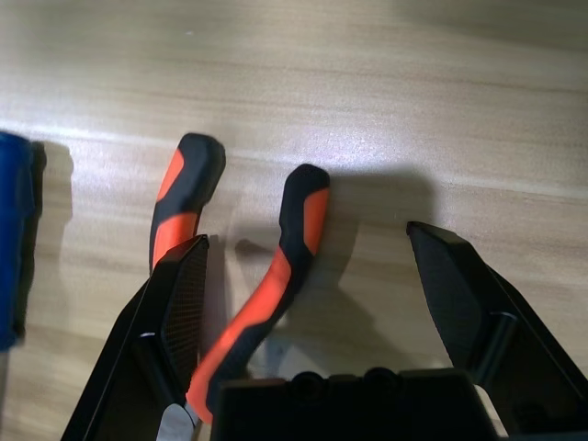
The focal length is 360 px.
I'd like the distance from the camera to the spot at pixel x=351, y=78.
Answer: 5.3 in
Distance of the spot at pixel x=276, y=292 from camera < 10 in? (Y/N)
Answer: Y
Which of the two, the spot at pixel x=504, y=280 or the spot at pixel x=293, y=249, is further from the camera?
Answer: The spot at pixel x=293, y=249
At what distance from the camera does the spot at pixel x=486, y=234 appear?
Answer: 5.0 in
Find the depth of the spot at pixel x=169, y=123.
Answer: 5.7 in
